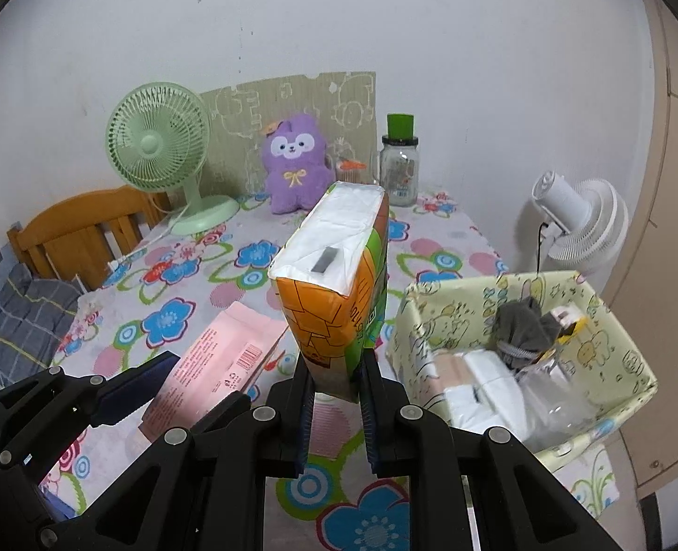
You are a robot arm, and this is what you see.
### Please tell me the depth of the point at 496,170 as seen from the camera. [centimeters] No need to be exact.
65 cm.

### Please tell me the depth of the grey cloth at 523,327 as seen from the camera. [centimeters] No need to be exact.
20 cm.

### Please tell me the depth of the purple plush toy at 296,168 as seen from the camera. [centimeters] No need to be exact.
53 cm.

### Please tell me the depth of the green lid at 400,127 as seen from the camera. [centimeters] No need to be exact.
48 cm.

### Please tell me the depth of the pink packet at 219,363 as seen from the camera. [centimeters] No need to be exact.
13 cm.

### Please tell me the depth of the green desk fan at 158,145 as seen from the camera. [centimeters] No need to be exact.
39 cm.

